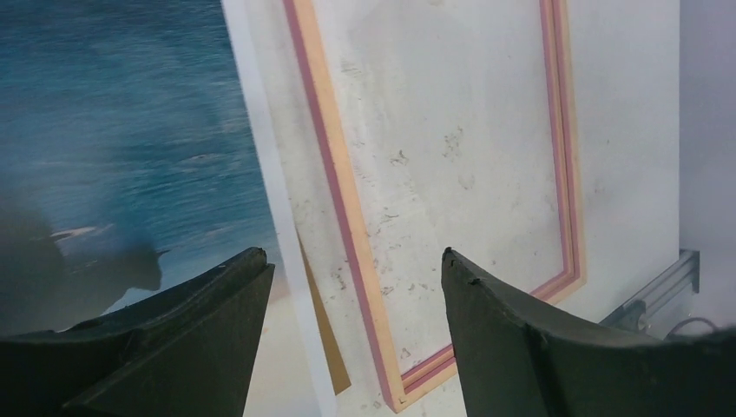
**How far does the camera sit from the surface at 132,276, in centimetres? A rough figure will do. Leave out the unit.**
26

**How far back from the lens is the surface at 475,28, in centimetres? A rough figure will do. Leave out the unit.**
39

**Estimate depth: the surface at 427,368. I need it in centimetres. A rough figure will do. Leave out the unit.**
42

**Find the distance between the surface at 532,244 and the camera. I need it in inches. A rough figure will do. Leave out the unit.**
19

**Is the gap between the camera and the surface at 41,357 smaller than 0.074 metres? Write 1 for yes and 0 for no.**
1

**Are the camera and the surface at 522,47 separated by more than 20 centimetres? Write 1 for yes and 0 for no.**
1

